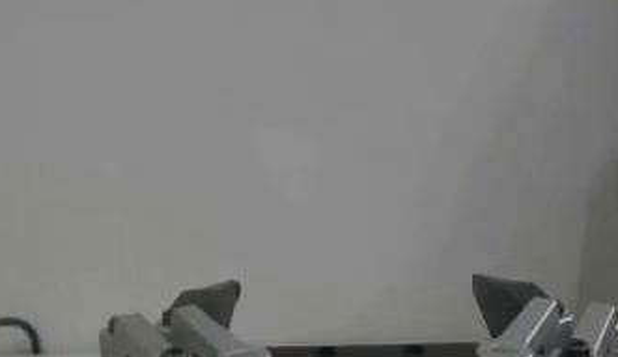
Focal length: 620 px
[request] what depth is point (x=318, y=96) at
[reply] 603 mm
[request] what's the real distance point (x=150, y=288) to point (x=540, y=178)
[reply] 410 mm
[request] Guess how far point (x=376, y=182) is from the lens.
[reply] 615 mm
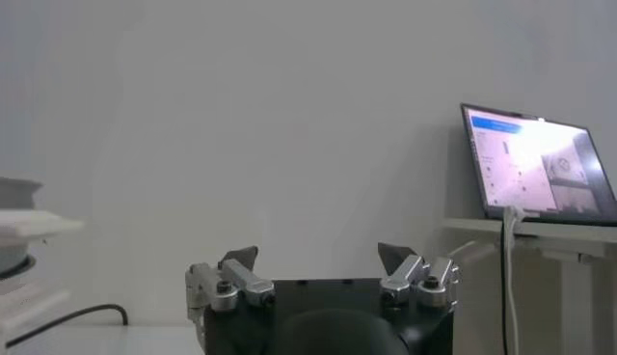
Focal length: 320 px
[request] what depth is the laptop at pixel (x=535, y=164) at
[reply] 675 mm
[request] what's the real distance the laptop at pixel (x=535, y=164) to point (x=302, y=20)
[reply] 579 mm
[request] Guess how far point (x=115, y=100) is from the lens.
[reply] 557 mm
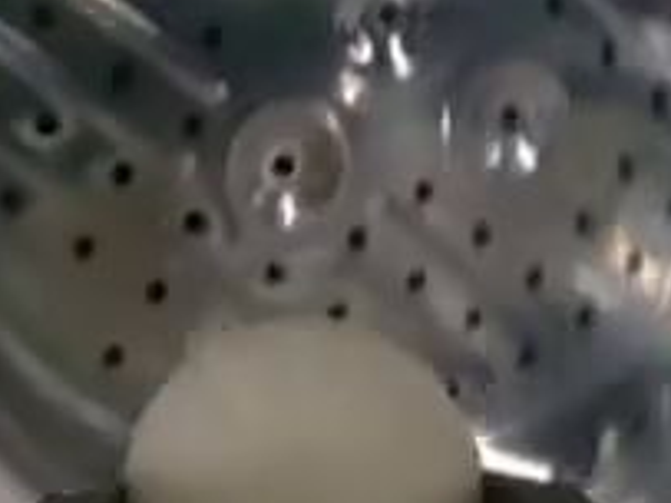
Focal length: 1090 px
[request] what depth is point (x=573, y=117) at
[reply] 342 mm
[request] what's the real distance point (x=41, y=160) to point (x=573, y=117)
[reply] 162 mm
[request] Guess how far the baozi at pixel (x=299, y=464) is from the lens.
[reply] 233 mm
